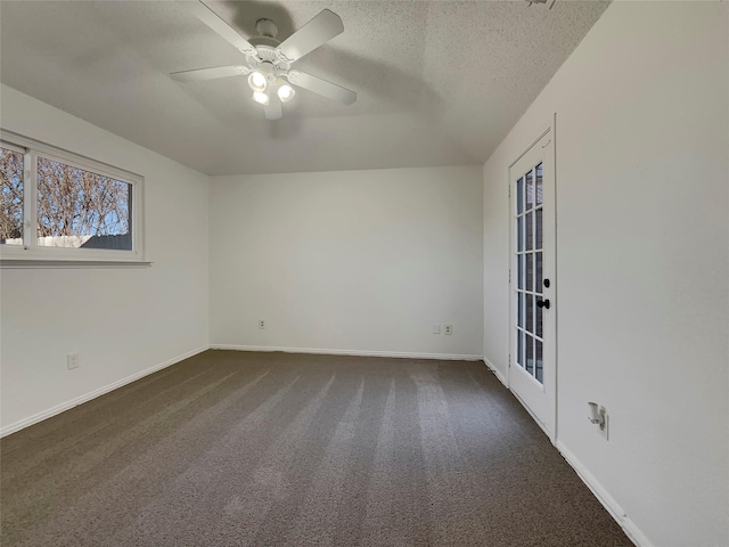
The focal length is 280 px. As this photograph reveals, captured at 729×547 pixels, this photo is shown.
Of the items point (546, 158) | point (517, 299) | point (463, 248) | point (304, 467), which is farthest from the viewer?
point (463, 248)

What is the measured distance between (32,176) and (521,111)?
3617mm

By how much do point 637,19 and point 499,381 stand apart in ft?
8.48

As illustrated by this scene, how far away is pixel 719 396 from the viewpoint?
830 mm

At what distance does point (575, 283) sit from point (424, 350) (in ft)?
6.96

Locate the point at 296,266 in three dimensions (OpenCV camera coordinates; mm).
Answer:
(-868, -95, 3633)

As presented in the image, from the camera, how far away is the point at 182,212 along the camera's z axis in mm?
3359

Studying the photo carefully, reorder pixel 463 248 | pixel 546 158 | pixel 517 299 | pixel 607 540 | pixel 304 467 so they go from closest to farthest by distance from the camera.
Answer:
pixel 607 540 < pixel 304 467 < pixel 546 158 < pixel 517 299 < pixel 463 248

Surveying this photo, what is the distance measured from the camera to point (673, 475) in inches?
38.1

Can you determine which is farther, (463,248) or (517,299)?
(463,248)

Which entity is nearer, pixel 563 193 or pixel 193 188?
pixel 563 193

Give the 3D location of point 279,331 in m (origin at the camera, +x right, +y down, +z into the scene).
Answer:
(-1.10, 0.74, 3.67)

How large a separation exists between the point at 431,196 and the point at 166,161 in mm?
3004

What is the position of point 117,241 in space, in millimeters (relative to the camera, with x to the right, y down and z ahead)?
(-2315, -305, 2662)

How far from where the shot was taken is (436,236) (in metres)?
3.39

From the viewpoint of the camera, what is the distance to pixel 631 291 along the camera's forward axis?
3.80 ft

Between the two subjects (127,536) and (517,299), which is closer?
(127,536)

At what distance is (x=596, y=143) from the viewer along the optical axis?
1366 millimetres

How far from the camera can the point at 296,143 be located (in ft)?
9.02

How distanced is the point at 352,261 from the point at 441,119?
6.01 ft

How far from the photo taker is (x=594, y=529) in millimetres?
1177

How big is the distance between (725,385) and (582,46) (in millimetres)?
1628

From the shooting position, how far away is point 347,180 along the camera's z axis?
3.53m
